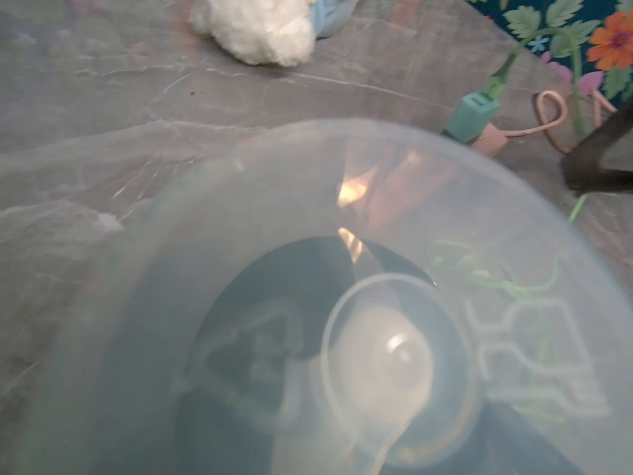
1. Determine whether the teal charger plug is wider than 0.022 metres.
yes
